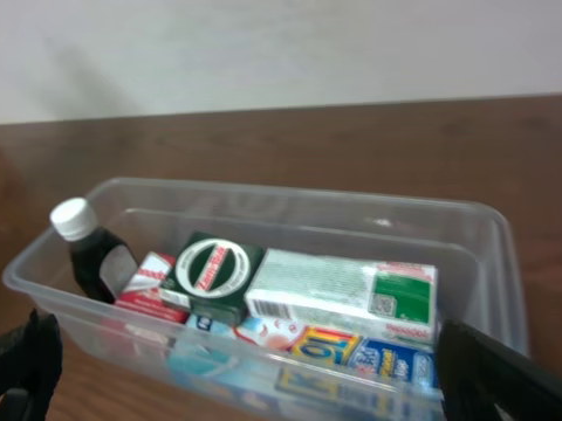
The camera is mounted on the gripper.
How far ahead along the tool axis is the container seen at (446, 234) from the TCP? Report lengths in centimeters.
approx. 14.9 cm

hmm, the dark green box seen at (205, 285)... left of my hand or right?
left

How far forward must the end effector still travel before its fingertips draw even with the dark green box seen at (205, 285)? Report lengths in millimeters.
approx. 159 mm

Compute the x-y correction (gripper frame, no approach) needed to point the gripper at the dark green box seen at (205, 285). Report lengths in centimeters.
left 3.2 cm, then down 9.6 cm

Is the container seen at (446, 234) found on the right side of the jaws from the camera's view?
yep

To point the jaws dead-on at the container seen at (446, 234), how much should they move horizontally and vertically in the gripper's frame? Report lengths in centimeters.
right 13.0 cm, then down 4.8 cm

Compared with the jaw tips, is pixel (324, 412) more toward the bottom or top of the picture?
bottom

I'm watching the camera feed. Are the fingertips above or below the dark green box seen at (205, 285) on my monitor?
below

